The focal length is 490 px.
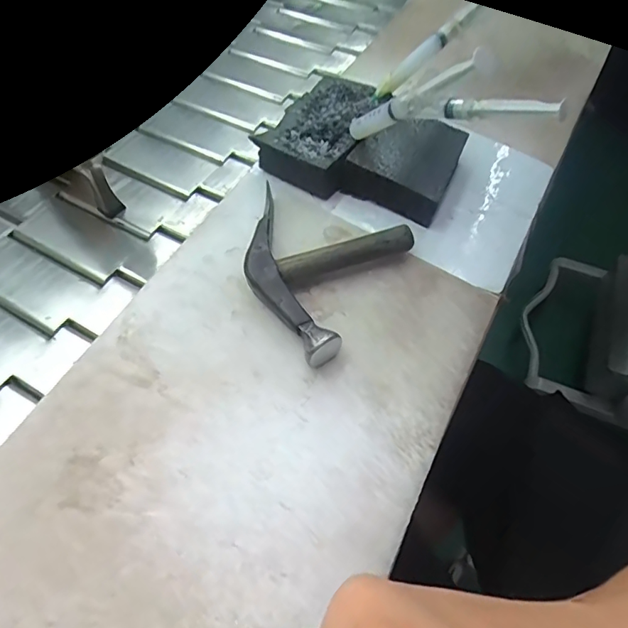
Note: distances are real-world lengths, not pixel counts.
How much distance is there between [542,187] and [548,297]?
832 millimetres

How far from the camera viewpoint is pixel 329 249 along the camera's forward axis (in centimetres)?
37.8

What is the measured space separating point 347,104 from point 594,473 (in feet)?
1.39

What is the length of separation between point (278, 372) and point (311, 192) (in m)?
0.18

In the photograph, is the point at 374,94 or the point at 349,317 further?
the point at 374,94

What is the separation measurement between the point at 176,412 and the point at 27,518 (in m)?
0.10

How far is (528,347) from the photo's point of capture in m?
1.10

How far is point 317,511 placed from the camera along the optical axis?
11.80 inches

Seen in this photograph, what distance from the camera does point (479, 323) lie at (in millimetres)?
365

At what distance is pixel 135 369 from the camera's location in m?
0.35

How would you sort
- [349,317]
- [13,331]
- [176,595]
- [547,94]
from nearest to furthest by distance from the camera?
[176,595] → [349,317] → [13,331] → [547,94]

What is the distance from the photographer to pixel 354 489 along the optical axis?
0.31 meters

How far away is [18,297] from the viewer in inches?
17.58

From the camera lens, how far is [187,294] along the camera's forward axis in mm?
384

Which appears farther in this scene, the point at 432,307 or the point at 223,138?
the point at 223,138

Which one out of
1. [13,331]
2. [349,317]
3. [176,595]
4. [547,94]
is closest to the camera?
[176,595]

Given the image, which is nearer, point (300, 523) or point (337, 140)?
point (300, 523)

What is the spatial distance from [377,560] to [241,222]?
28.2cm

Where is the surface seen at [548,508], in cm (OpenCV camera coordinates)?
(23.6, 19.6, 49.6)

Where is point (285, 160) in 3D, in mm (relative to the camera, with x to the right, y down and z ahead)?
(-25, -135, 432)

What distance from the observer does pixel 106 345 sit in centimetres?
35.8

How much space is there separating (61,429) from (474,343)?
0.957 ft

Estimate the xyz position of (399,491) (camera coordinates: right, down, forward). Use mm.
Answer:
(53, 111, 306)
